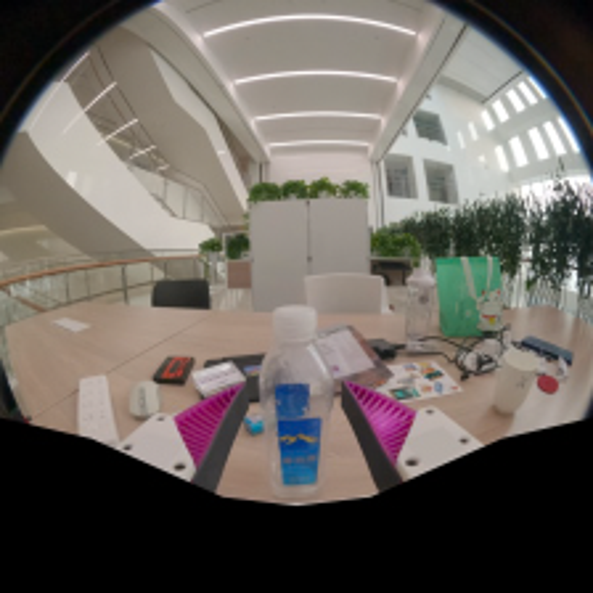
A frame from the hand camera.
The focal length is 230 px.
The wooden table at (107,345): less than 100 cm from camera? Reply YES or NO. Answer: YES.
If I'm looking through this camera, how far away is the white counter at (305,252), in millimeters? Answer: It's roughly 2942 mm from the lens.
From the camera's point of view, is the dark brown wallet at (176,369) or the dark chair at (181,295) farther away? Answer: The dark chair.
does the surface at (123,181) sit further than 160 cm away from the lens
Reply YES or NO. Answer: YES.
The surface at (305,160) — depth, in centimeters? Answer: The depth is 758.4 cm.
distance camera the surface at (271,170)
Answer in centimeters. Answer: About 774.6 cm.
